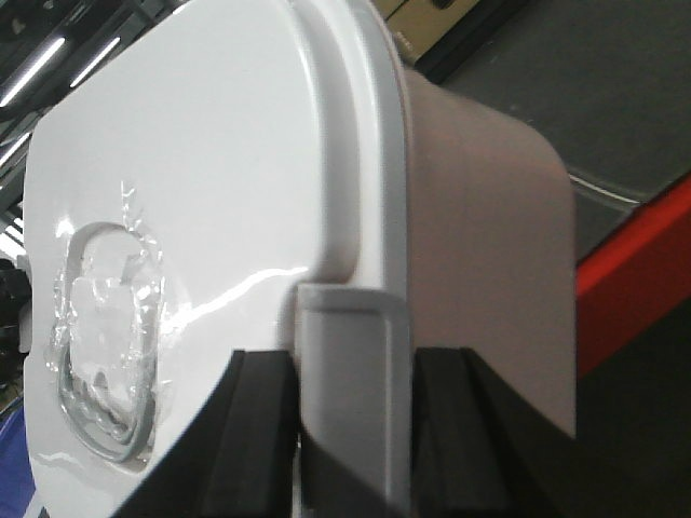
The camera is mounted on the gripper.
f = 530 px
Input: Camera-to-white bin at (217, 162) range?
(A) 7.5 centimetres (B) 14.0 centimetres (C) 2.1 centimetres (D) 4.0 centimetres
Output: (B) 14.0 centimetres
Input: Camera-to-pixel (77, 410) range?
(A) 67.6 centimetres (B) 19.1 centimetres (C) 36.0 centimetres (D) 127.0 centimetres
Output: (B) 19.1 centimetres
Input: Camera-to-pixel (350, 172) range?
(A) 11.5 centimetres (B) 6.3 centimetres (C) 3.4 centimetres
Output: (A) 11.5 centimetres
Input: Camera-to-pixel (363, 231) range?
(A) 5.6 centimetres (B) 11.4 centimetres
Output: (B) 11.4 centimetres
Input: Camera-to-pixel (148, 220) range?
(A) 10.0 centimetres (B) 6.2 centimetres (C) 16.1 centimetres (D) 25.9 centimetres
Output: (C) 16.1 centimetres
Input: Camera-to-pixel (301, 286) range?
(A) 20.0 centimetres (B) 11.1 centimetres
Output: (B) 11.1 centimetres
